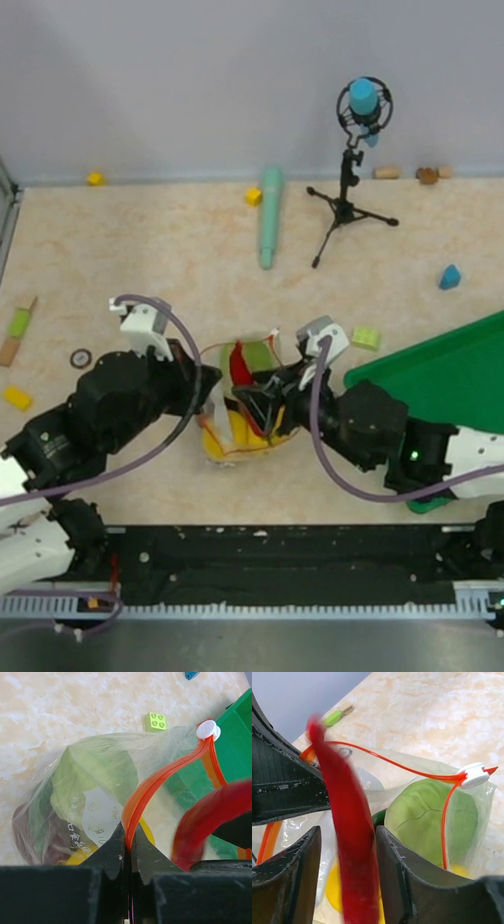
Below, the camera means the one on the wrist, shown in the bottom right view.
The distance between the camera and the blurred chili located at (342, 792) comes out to 12.8 centimeters.
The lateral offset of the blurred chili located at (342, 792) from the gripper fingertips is 0.3 centimeters to the left.
